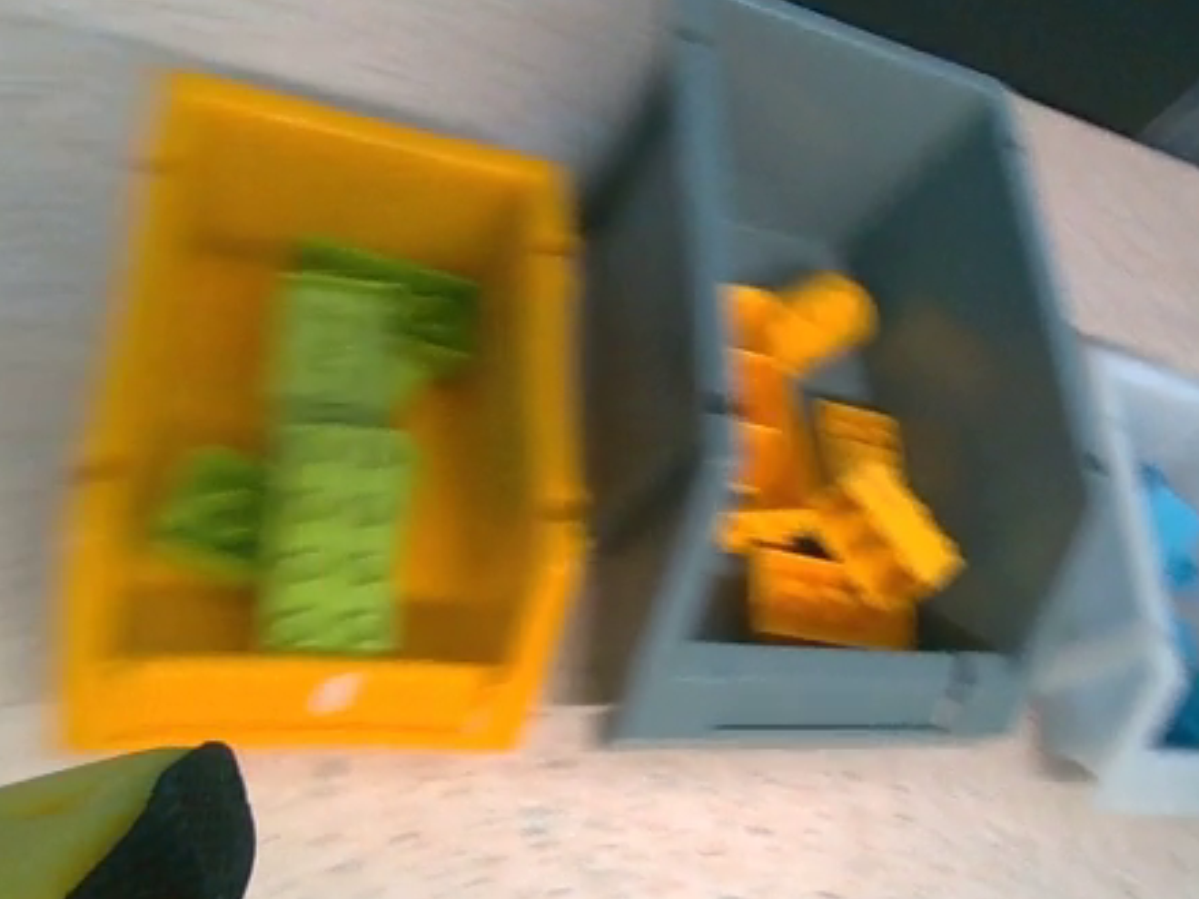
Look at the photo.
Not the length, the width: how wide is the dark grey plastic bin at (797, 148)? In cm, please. 17.6 cm
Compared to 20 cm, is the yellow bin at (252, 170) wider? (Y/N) N
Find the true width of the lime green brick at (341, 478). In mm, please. 35 mm
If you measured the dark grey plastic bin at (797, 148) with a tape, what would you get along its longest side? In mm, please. 253 mm
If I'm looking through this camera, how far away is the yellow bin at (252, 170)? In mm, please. 319 mm
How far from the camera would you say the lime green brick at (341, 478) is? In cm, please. 29.5 cm
